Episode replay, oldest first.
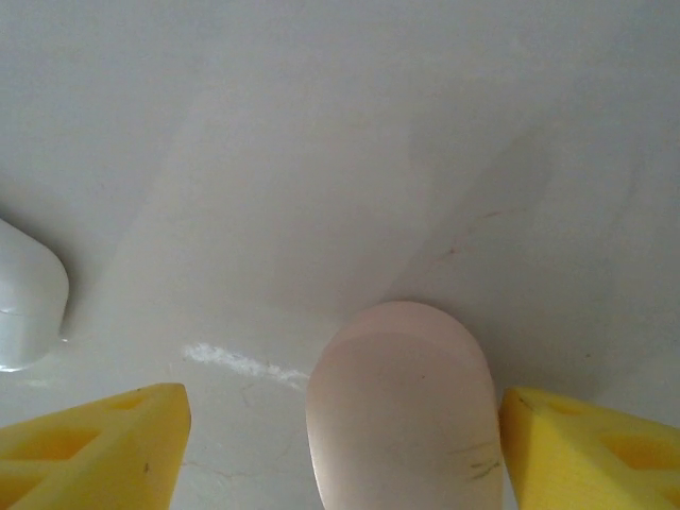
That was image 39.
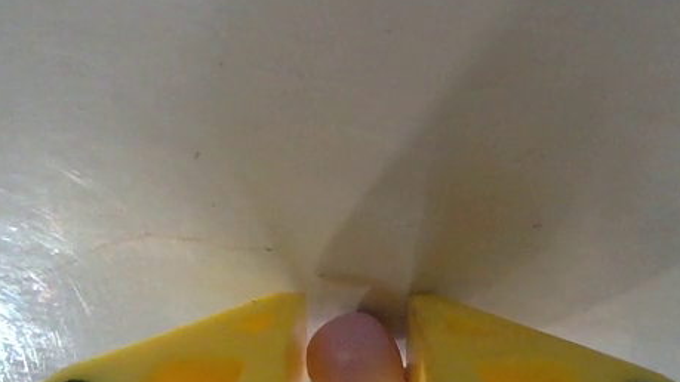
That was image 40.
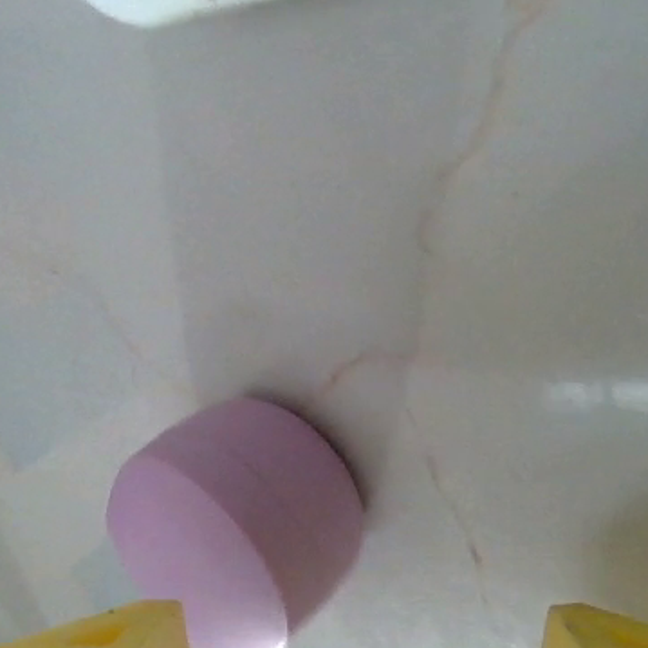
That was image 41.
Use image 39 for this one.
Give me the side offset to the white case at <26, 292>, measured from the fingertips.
Left 4 inches
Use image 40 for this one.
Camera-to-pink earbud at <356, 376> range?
3 inches
